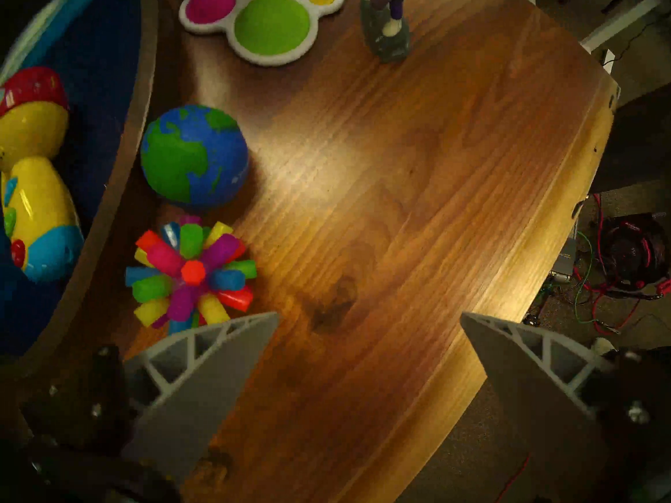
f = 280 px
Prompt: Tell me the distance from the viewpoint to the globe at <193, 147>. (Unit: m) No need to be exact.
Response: 0.14 meters

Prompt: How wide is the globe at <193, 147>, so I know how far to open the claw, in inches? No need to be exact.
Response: 2 inches

